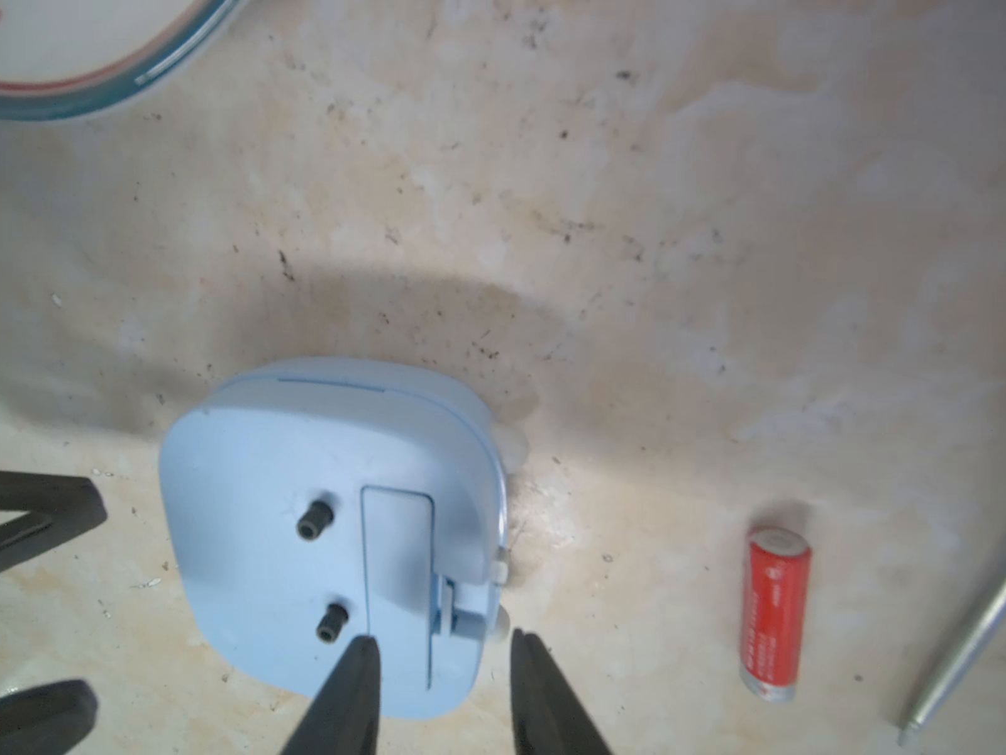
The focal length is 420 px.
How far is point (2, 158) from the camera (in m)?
0.132
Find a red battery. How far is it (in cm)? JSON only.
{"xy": [779, 552], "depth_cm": 11.0}
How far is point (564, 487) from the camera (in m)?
0.128
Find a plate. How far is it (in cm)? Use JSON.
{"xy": [4, 58], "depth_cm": 10.3}
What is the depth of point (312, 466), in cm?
9.5
